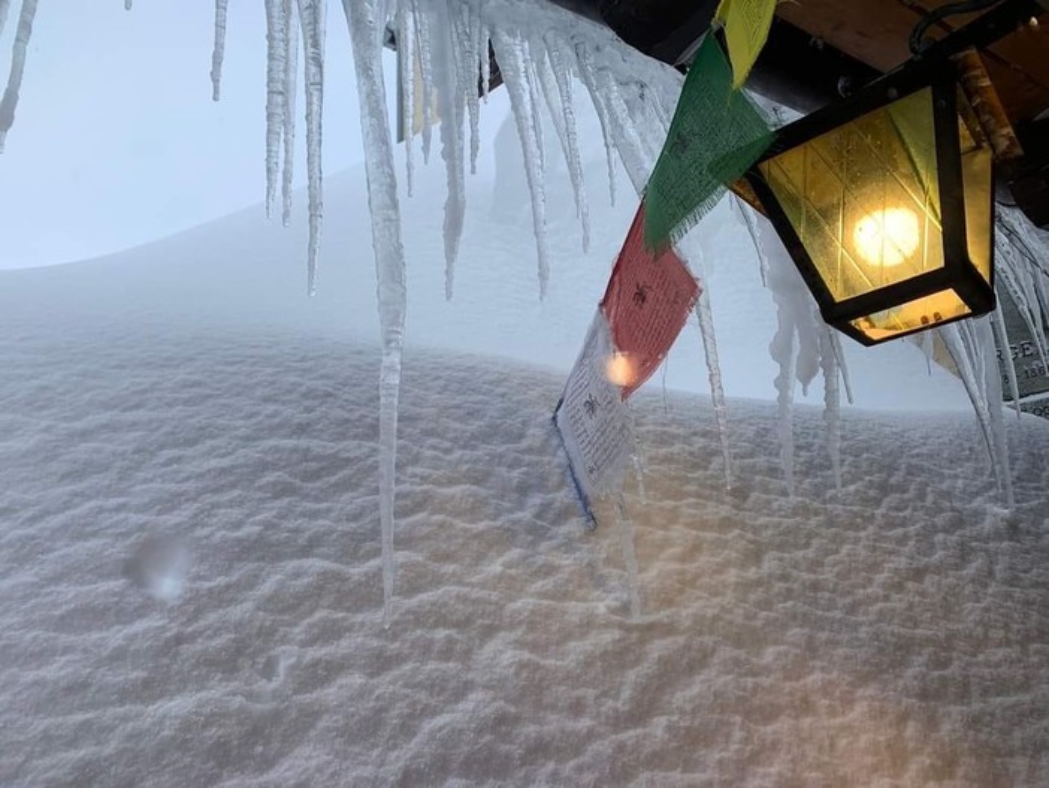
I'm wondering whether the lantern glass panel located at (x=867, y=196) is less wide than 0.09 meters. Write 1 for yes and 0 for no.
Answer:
0
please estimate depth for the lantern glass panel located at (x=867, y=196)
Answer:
about 106.6 centimeters
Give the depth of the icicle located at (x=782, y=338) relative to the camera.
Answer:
about 165.0 centimeters
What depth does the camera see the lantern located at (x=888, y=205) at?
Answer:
about 104.9 centimeters
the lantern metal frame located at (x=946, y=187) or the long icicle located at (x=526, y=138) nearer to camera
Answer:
the lantern metal frame
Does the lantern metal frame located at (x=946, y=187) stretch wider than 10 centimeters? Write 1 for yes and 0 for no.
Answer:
1
